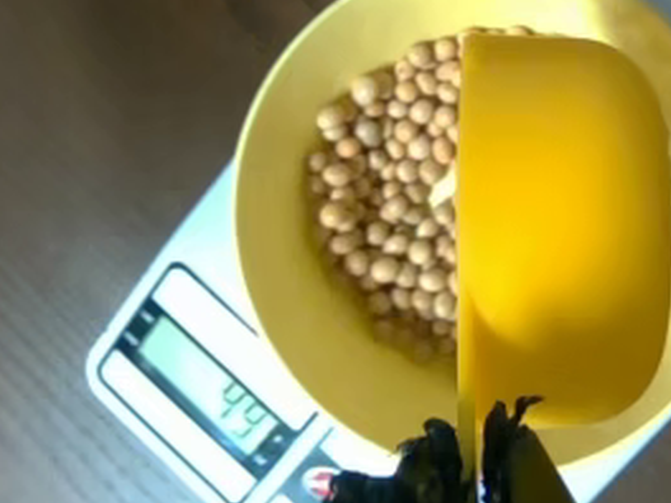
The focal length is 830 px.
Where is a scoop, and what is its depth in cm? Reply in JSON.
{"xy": [565, 245], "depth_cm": 11.1}
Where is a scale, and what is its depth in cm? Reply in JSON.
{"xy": [191, 382], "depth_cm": 27.1}
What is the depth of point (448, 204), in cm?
22.2
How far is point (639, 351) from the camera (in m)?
0.12
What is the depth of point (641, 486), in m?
0.27
